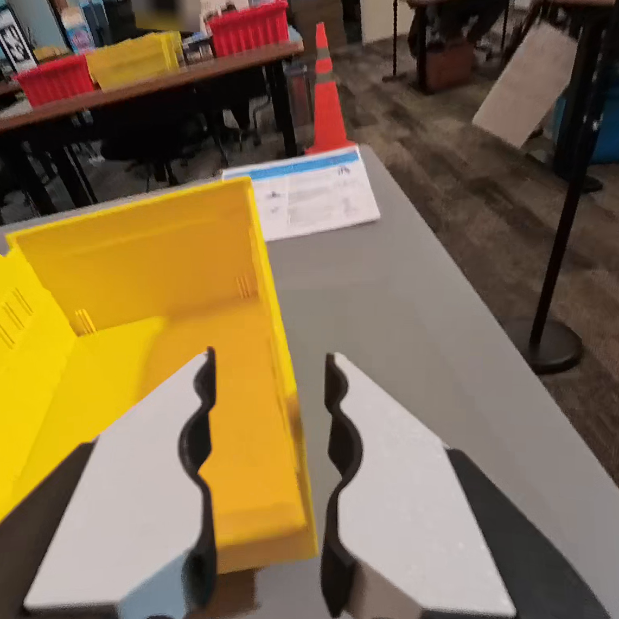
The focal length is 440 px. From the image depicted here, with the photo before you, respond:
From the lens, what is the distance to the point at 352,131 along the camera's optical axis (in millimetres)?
3724

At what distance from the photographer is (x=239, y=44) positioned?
1743mm

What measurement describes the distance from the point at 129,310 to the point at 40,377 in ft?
0.343

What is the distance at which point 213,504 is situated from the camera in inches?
9.16

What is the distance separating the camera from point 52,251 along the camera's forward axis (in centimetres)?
36.9

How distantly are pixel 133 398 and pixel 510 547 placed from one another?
30.5cm

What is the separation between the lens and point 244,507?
0.223 m

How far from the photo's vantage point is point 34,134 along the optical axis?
177.7cm

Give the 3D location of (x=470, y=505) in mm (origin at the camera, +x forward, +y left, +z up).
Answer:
(76, -29, -36)

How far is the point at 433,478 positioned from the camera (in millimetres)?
82

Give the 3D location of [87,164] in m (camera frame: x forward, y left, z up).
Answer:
(4.373, 2.161, 1.324)

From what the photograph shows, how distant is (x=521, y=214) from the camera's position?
2.109 metres

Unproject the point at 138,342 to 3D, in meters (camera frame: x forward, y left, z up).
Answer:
(0.386, 0.157, -0.033)

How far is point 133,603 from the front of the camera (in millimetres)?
54
